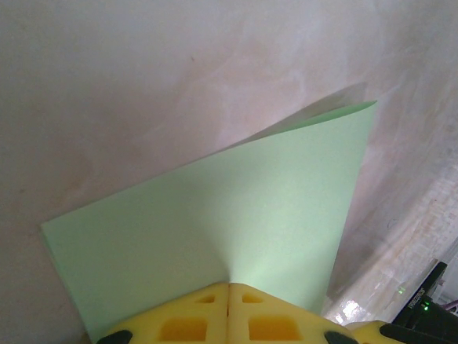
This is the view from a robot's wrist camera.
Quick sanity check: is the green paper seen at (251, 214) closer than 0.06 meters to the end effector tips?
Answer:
yes
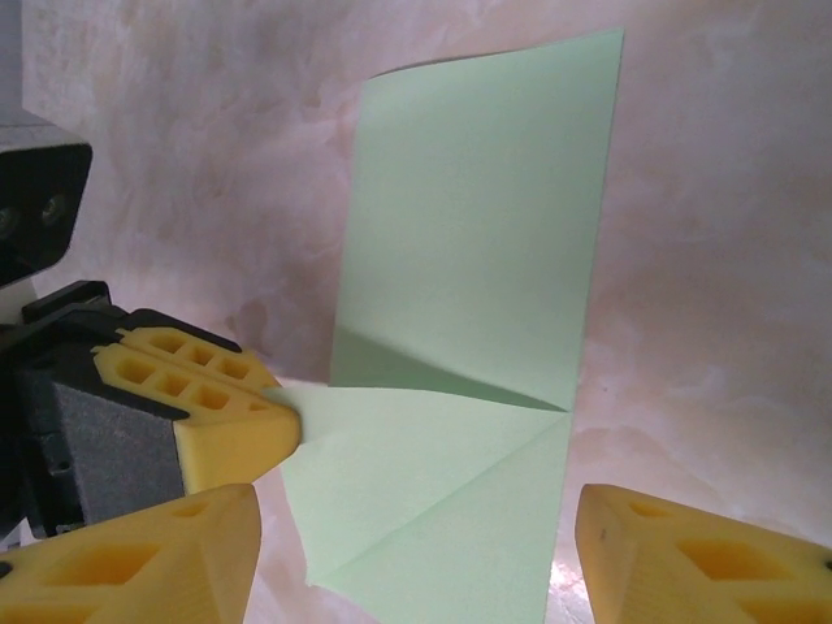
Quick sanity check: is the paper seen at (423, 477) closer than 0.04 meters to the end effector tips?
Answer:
no
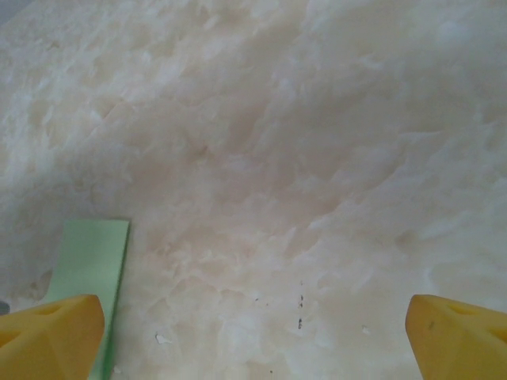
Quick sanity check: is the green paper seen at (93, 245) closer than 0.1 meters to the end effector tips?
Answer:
no
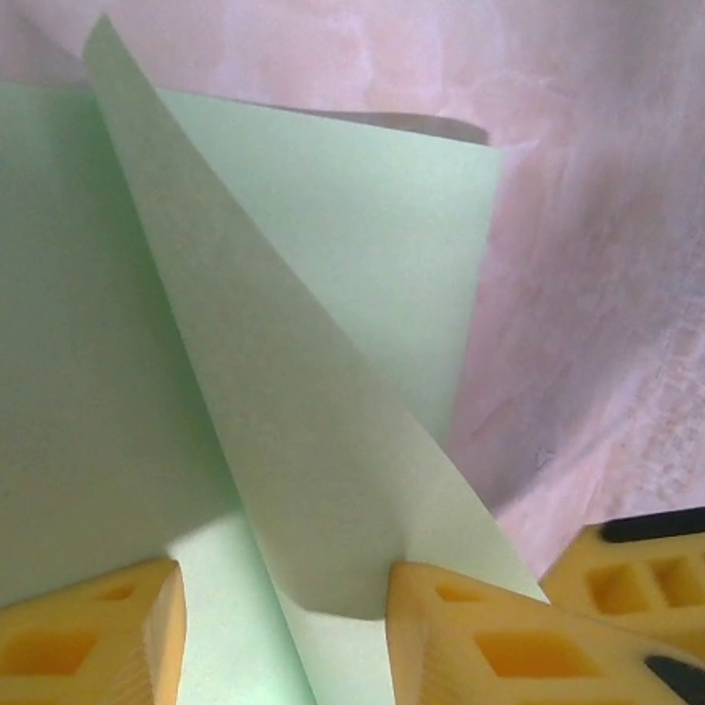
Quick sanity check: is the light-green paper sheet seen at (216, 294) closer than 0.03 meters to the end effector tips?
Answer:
no
